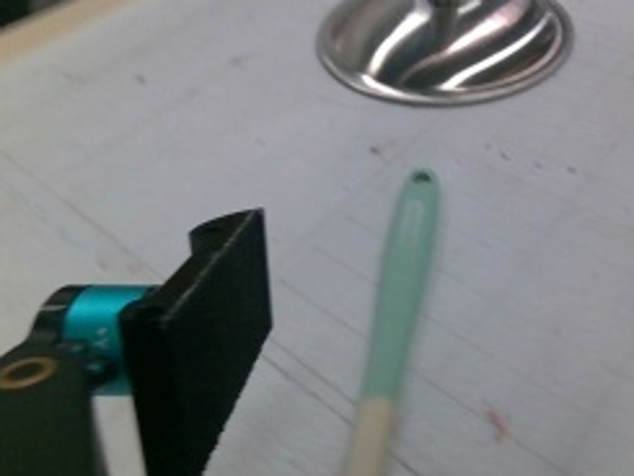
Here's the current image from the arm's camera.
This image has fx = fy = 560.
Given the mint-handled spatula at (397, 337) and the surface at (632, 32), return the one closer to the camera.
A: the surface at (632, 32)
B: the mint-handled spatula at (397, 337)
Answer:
B
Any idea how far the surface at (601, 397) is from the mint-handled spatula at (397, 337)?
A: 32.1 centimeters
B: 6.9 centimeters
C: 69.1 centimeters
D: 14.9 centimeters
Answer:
B
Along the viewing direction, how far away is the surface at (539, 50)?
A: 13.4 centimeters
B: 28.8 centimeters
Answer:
B
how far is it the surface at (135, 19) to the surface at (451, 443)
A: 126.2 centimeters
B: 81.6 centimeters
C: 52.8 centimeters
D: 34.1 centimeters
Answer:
D
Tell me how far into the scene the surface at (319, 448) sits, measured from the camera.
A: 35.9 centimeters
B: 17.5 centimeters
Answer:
B
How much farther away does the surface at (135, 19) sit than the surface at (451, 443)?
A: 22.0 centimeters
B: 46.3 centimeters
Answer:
A
